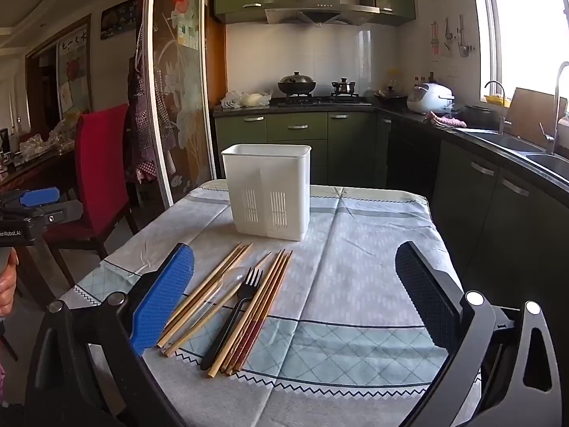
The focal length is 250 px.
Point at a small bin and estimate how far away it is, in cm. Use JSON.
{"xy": [267, 177], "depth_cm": 39.0}
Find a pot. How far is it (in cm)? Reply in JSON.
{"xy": [294, 84], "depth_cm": 188.7}
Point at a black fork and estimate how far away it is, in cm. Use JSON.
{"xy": [247, 289], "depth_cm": 31.7}
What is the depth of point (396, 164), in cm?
154.3
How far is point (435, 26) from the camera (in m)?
1.51
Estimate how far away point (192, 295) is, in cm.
30.3
